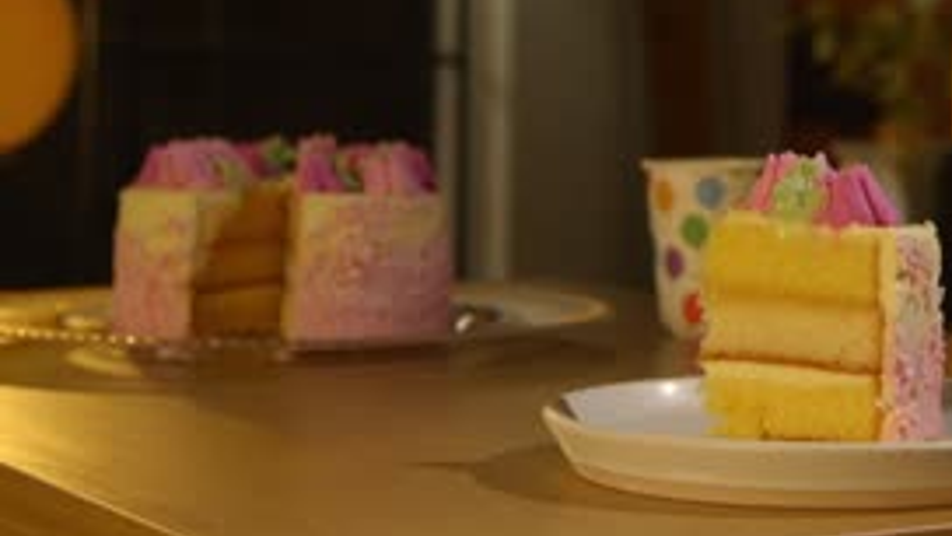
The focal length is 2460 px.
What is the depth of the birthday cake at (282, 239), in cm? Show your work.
Endpoints: (114, 239), (452, 239)
Actual size ≈ 21.6 cm
Size in the image = 452 − 114 = 338 px
Depth = focal length × actual size ÷ size in the image = 2460 × 21.6 ÷ 338 = 157.2 cm
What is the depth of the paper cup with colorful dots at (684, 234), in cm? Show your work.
Endpoints: (691, 157), (691, 339)
Actual size ≈ 12.5 cm
Size in the image = 339 − 157 = 182 px
Depth = focal length × actual size ÷ size in the image = 2460 × 12.5 ÷ 182 = 169.0 cm
